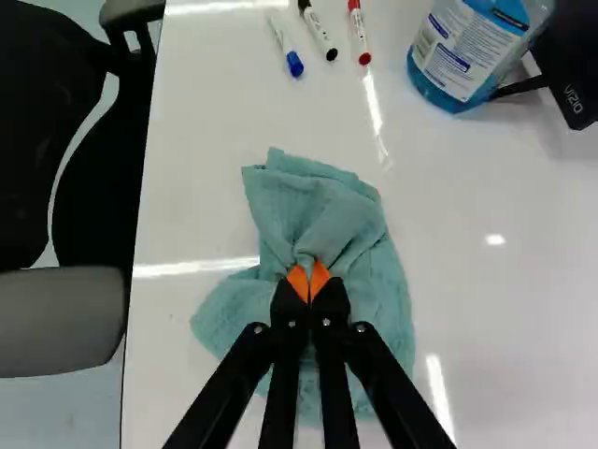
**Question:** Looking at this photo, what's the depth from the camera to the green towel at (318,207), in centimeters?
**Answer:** The green towel at (318,207) sits about 16.8 centimeters away.

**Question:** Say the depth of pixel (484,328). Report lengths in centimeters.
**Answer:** About 20.4 centimeters from the camera.

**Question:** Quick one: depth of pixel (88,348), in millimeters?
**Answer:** Depth: 193 millimeters.

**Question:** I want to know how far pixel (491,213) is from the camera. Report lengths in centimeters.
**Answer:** About 23.6 centimeters.

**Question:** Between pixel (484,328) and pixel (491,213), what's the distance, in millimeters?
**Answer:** Close to 118 millimeters.

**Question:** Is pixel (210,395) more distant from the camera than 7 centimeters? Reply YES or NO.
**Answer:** YES

